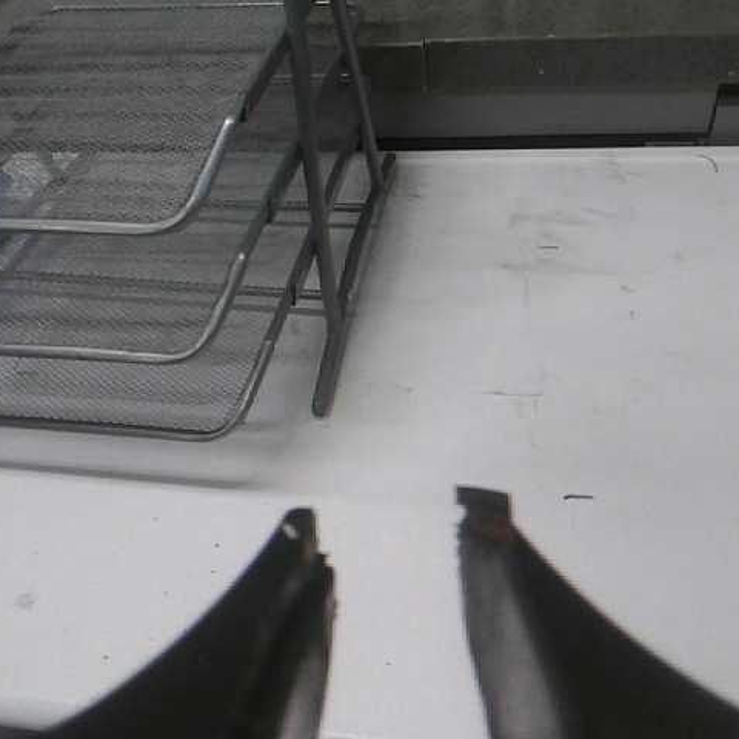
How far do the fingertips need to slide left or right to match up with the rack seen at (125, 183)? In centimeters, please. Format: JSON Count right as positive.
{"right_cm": -12.4}

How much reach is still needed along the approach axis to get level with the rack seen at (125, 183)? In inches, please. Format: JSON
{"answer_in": 10.4}

